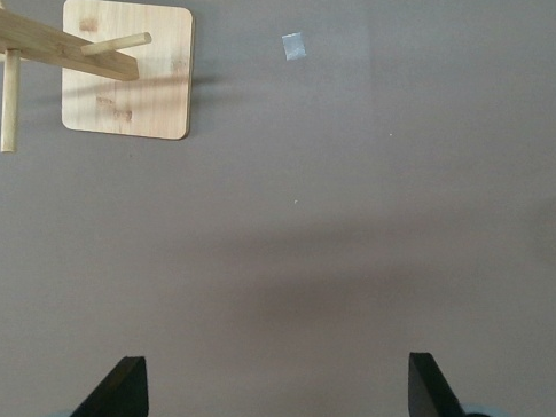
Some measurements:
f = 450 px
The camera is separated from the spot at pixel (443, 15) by 51 cm.
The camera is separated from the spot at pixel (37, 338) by 64 cm.
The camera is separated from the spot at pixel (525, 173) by 53 cm.
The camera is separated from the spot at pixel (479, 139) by 53 cm.
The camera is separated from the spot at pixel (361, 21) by 53 cm.
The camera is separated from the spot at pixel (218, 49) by 55 cm.
